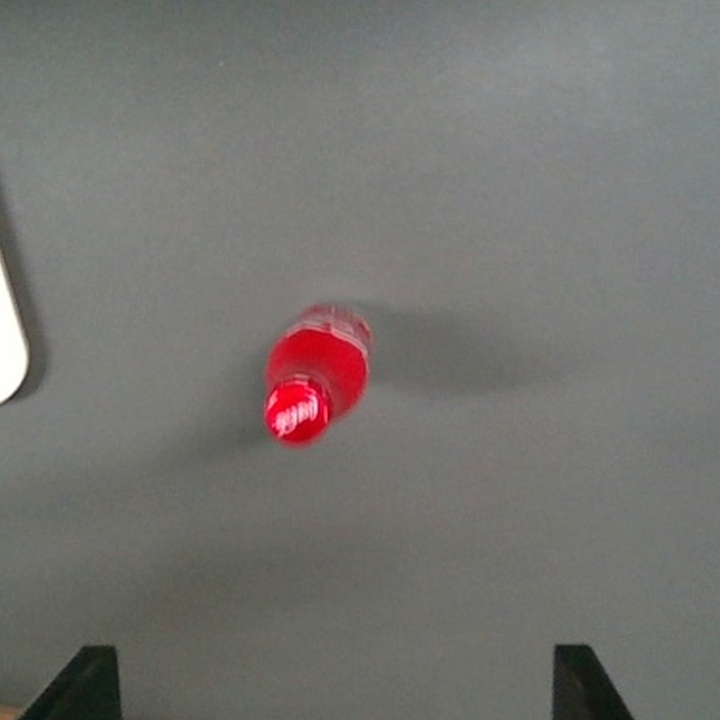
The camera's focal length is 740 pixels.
[request] To grasp the red cap, what opening width is needed? I need it in inches. Reply in plain English.
[reply] Maybe 1.1 in.
[request] Tell me how far into the scene the red cap sits, measured from the camera. I need it in inches. Reply in plain English.
[reply] I'd say 11.9 in.
